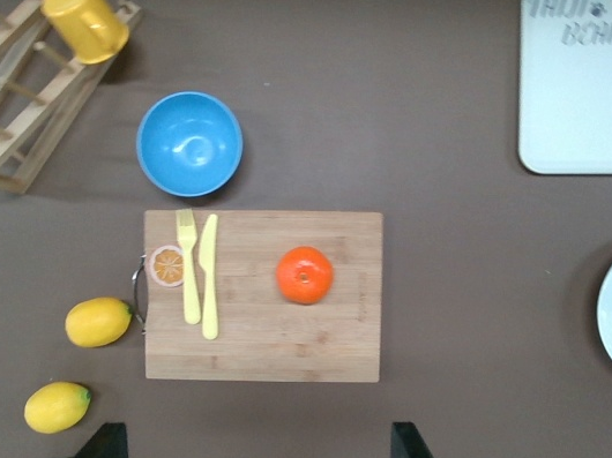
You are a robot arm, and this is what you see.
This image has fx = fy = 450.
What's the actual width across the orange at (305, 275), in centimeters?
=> 7.4
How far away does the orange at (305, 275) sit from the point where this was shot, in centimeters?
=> 56.6
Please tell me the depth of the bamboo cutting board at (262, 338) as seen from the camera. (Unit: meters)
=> 0.623
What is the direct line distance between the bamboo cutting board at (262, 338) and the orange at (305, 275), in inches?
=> 4.8
